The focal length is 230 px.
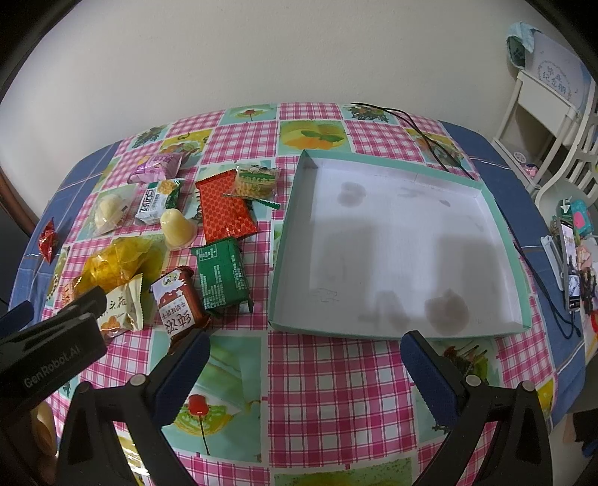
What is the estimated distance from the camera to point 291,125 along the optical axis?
0.358 m

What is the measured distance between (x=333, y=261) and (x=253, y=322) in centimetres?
9.8

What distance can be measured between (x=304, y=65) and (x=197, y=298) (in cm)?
48.4

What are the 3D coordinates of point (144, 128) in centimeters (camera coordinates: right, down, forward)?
(-40.9, -35.0, 41.2)

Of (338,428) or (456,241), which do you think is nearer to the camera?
(338,428)

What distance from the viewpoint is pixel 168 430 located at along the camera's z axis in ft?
0.456

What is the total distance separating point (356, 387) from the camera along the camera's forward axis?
6.65 inches

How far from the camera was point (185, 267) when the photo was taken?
0.208 meters

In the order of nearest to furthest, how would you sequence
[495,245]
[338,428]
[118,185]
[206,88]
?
[338,428] → [495,245] → [118,185] → [206,88]

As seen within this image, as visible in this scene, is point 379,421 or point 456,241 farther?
point 456,241

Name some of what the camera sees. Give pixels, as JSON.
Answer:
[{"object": "white chair", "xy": [549, 123]}, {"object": "black cable", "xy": [426, 135]}, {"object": "empty shallow teal-rimmed box", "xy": [501, 221]}]

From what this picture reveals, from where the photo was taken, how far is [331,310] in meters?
0.205

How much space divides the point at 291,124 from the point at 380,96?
0.240 meters

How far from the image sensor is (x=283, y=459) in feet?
0.434

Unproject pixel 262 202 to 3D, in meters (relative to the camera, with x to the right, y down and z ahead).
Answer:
(-0.046, -0.070, 0.253)

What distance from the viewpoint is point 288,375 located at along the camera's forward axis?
0.177 m

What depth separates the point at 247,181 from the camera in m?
0.253

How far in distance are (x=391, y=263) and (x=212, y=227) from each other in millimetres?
198
